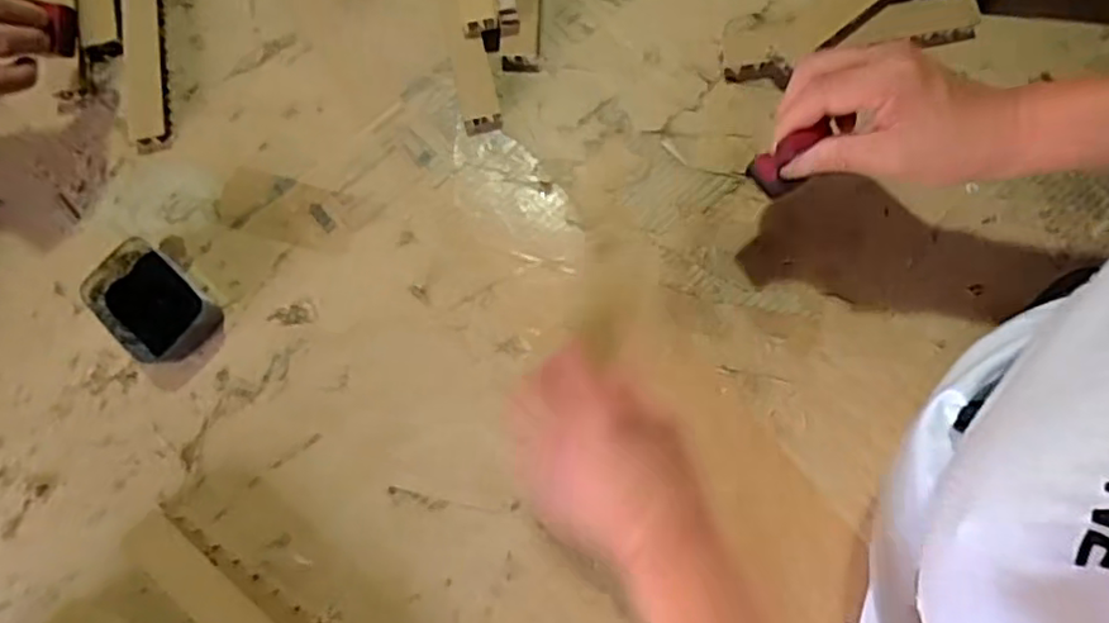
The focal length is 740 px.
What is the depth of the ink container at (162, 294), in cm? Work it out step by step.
Endpoints: (105, 258), (195, 353)
Real span ≈ 9.2 cm
Apparent span = √((195 - 105)² + (353 - 258)²) = 131 px
Depth = focal length × real span / apparent span = 740 × 9.2 / 131 = 52.0 cm
